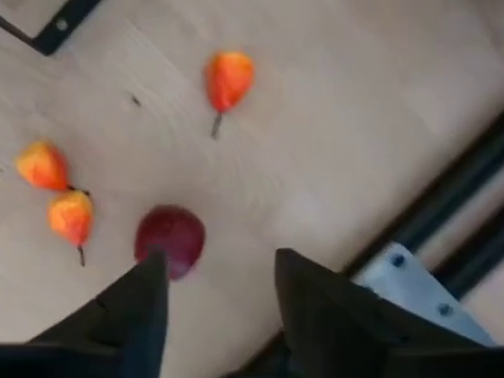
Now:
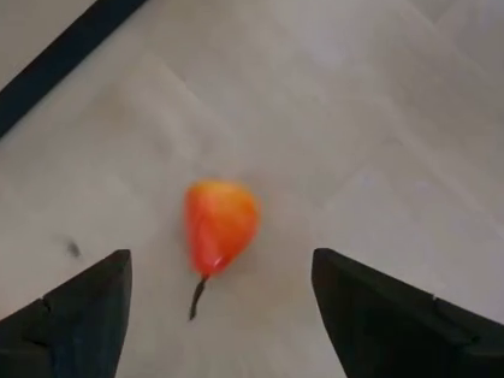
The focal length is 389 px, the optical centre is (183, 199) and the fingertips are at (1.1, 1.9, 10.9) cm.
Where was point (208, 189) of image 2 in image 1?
[225, 60]
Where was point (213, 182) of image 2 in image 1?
[227, 54]
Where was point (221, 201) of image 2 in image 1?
[232, 67]
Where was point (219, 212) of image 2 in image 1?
[231, 72]
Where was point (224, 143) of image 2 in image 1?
[230, 28]
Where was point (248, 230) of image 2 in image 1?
[248, 83]
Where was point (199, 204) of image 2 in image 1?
[218, 69]
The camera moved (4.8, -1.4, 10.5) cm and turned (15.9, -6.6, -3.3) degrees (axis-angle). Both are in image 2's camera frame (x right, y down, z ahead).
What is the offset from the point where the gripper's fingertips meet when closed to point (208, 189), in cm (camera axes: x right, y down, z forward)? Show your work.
Same point in image 1: (225, 60)
Lens distortion: small
Without the rotation = (225, 60) rotated by (-15.9, 6.6, 3.3) degrees = (272, 176)
Shift in x = 272 − 208 = 64 px
Pixels from centre = 272 − 183 = 89 px
Depth = (focal length × move right − pixels from centre × move ahead) ÷ shift = (389 × 4.8 − 89 × 10.5) ÷ 64 = (1867.2 − 934.5) ÷ 64 = 932.7 ÷ 64 = 14.6 cm
Right of the camera = (x − centre x) × depth ÷ focal length = (208 − 183) × 14.6 ÷ 389 = 0.9 cm
Down from the camera = (y − centre y) × depth ÷ focal length = (189 − 199) × 14.6 ÷ 389 = -0.4 cm
From the fingertips = (right, down, depth) − fingertips = (0.9, -0.4, 14.6) − (1.1, 1.9, 10.9) = (-0.2, -2.3, 3.7) cm
Between the fingers? no
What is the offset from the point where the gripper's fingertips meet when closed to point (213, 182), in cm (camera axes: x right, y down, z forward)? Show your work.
Same point in image 1: (227, 54)
Lens distortion: small
Without the rotation = (227, 54) rotated by (-15.9, 6.6, 3.3) degrees = (274, 170)
Shift in x = 274 − 213 = 61 px
Pixels from centre = 274 − 183 = 91 px
Depth = (focal length × move right − pixels from centre × move ahead) ÷ shift = (389 × 4.8 − 91 × 10.5) ÷ 61 = (1867.2 − 955.5) ÷ 61 = 911.7 ÷ 61 = 14.9 cm
Right of the camera = (x − centre x) × depth ÷ focal length = (213 − 183) × 14.9 ÷ 389 = 1.1 cm
Down from the camera = (y − centre y) × depth ÷ focal length = (182 − 199) × 14.9 ÷ 389 = -0.7 cm
From the fingertips = (right, down, depth) − fingertips = (1.1, -0.7, 14.9) − (1.1, 1.9, 10.9) = (0.0, -2.6, 4.0) cm
Between the fingers? no
